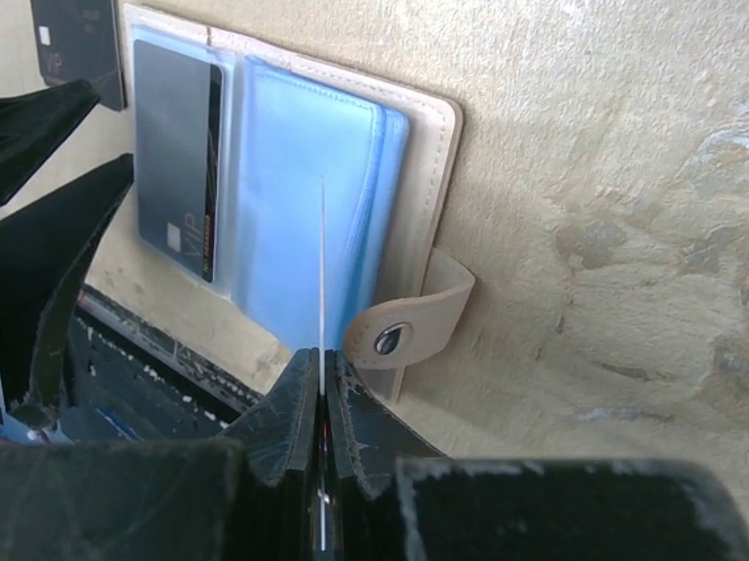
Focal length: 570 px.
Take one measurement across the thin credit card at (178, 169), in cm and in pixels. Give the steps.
Physical size ≈ 8.5 cm
Edge pixels: (178, 53), (178, 262)
Apparent size = 262 - 53 = 209 px
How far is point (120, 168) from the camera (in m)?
0.262
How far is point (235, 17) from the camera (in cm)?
19.1
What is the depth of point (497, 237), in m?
0.147
